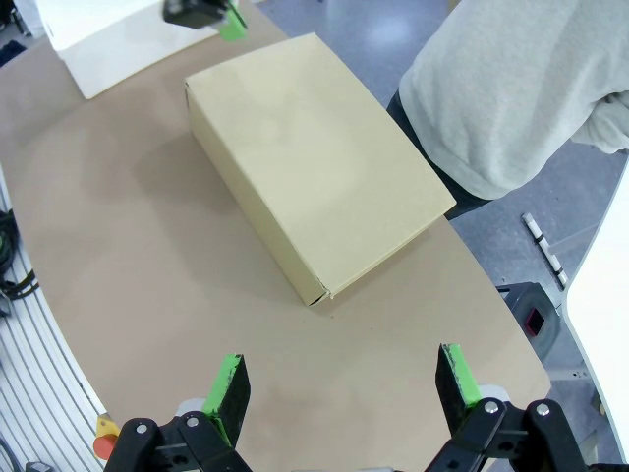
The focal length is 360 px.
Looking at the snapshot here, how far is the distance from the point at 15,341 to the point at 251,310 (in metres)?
0.486

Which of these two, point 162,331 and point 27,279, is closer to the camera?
point 162,331

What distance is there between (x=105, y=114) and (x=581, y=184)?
258.9 cm

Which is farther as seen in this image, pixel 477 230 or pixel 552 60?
pixel 477 230

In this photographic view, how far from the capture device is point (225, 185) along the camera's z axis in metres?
0.515

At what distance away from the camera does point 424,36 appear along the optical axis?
6.904 ft

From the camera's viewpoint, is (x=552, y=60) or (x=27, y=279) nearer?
(x=552, y=60)

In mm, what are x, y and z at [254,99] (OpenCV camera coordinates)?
(-75, -186, 425)

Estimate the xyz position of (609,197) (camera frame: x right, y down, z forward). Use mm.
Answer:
(2188, -358, 1949)

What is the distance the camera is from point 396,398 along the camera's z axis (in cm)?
47.0

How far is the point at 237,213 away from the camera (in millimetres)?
506

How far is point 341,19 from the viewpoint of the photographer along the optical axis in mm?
1996

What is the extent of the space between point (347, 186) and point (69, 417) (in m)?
0.601

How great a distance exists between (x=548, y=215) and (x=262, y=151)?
196.5 cm

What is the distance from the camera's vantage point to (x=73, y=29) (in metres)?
0.513

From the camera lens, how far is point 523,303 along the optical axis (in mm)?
1096

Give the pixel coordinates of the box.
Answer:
[306, 177]

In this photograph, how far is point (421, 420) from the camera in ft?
1.531
